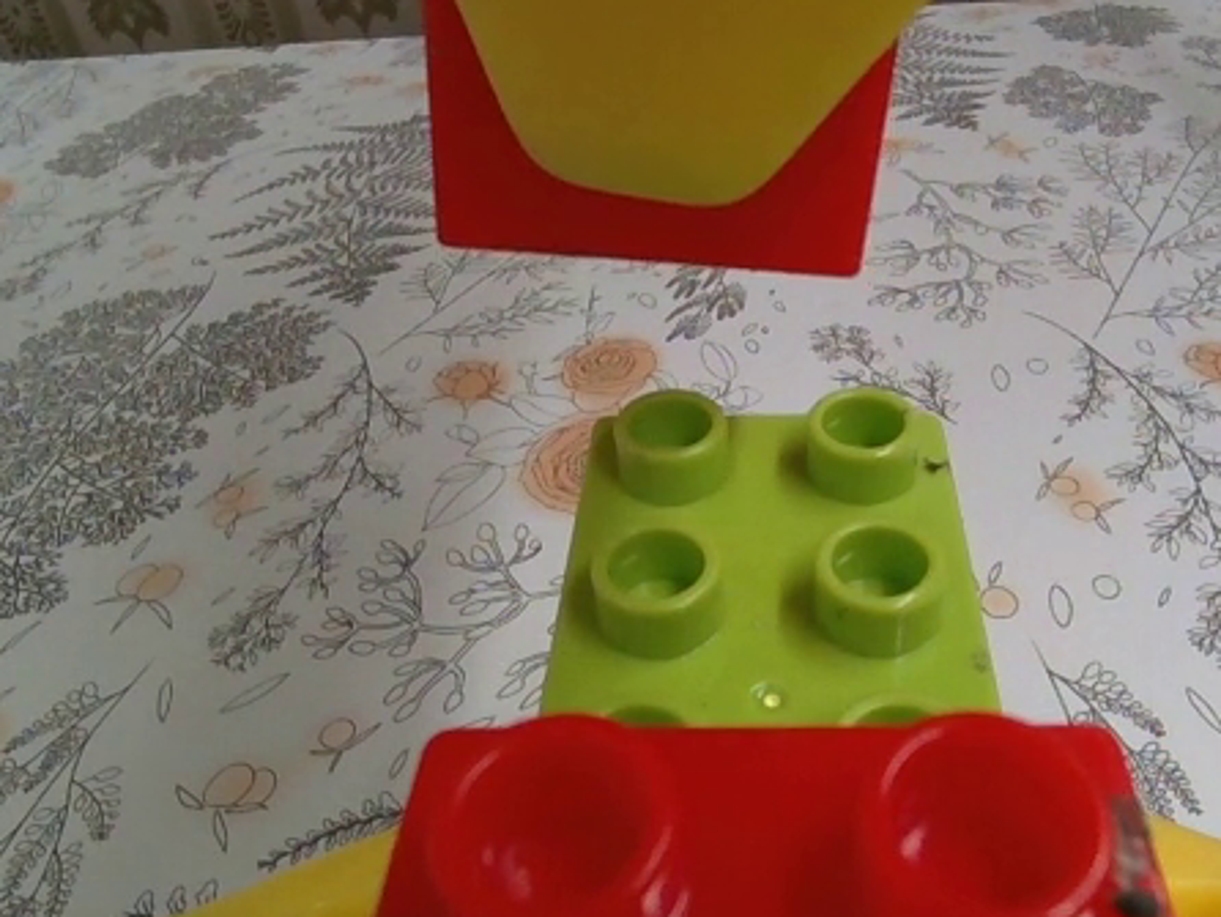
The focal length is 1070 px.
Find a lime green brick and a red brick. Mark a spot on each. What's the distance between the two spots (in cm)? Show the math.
Lime green brick: pixel (778, 565), depth ≈ 8.1 cm
Red brick: pixel (767, 910), depth ≈ 5.0 cm
Offset across the image ≈ 1.3 cm
Depth offset = 8.1 - 5.0 = 3.1 cm
Distance = √(offset across the image² + depth offset²) = √(1.3² + 3.1²) = 3.4 cm
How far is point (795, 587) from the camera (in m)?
0.08
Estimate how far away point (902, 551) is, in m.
0.08
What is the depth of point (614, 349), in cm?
30.3
